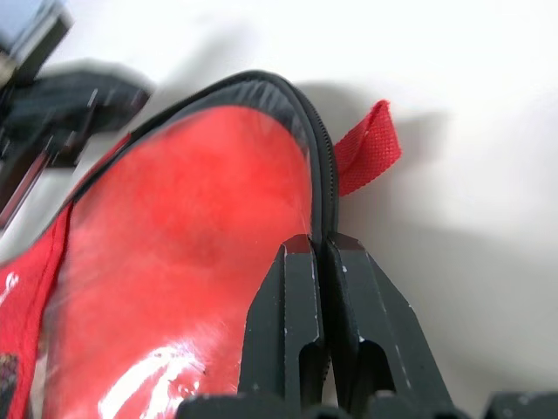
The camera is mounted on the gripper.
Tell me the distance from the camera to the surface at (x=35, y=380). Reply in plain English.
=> The surface at (x=35, y=380) lies at roughly 153 millimetres from the camera.
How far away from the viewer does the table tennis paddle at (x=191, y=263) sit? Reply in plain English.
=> The scene depth at the table tennis paddle at (x=191, y=263) is 129 millimetres.
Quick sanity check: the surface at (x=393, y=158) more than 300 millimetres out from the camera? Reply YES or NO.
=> NO.
